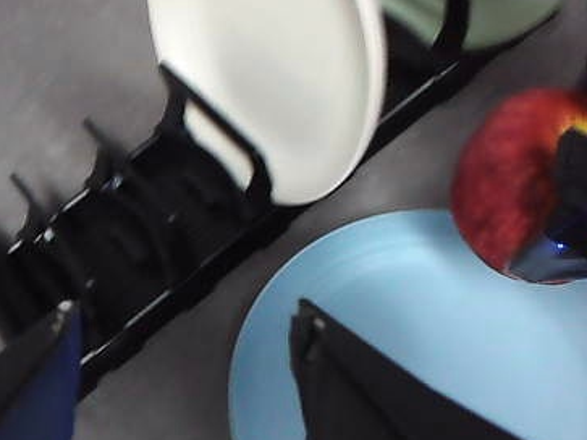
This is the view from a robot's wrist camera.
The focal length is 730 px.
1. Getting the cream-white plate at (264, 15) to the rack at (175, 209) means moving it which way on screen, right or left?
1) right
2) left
2)
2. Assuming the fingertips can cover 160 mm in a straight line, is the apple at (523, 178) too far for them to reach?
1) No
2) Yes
2)
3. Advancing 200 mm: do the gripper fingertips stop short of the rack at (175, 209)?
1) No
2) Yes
2)
